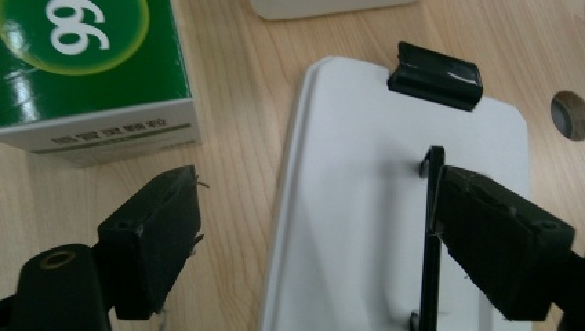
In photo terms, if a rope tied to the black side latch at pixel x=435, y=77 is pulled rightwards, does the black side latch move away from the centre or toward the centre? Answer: Away from the centre
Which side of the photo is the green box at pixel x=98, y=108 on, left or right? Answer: Left
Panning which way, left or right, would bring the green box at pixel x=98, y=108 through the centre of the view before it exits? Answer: Left
